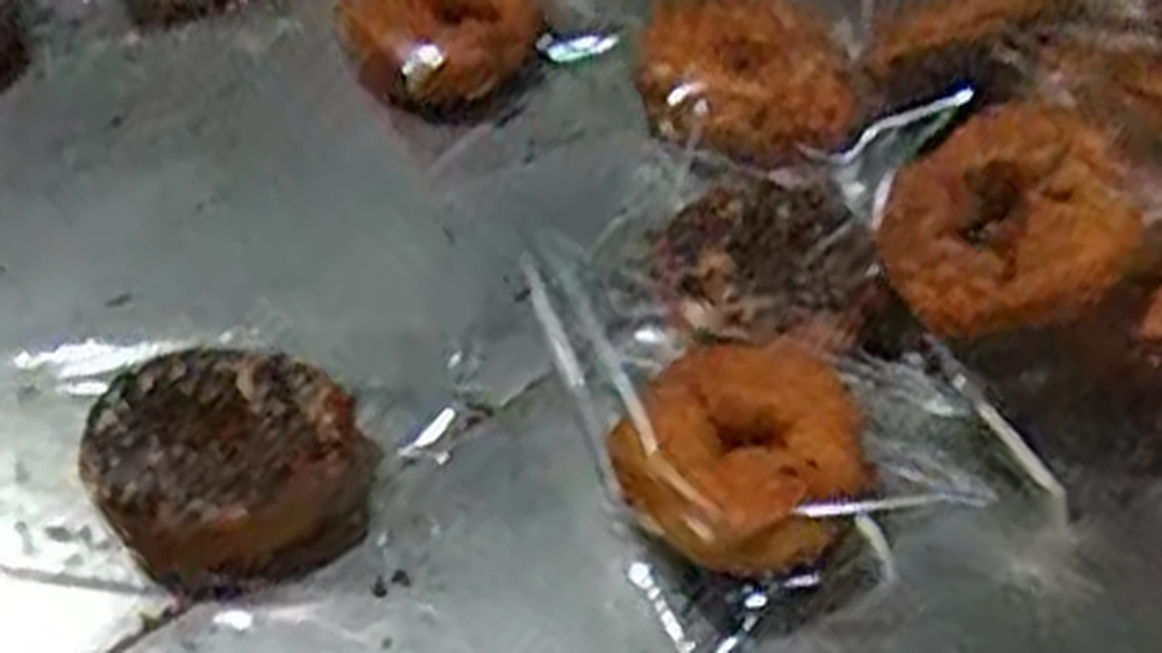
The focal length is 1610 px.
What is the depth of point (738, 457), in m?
0.563
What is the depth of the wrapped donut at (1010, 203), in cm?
59.1
